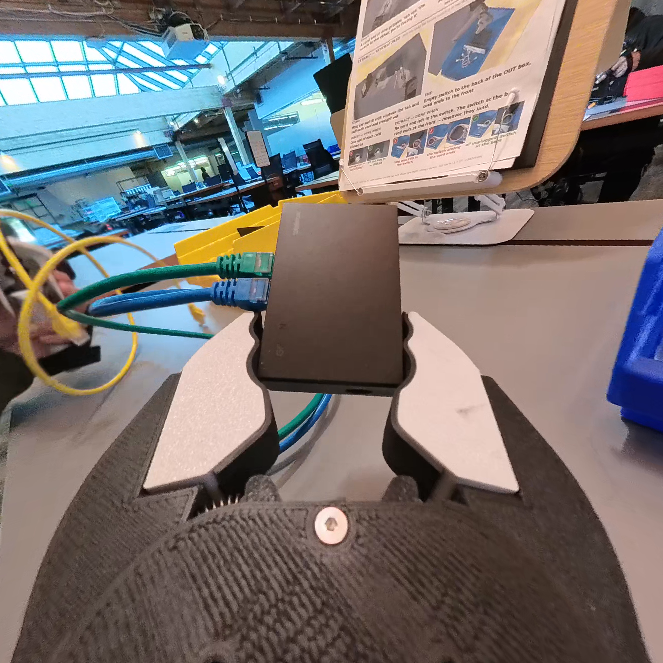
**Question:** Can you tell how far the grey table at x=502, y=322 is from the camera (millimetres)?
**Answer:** 266 millimetres

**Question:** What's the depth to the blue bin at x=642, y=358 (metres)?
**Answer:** 0.137 metres

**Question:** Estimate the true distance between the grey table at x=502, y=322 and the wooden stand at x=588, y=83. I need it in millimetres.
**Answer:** 255 millimetres

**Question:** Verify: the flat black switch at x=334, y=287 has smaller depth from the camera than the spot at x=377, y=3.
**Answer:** yes

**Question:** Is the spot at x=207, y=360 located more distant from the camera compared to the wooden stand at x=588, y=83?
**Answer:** no

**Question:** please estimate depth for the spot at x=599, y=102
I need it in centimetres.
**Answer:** 136.4 centimetres

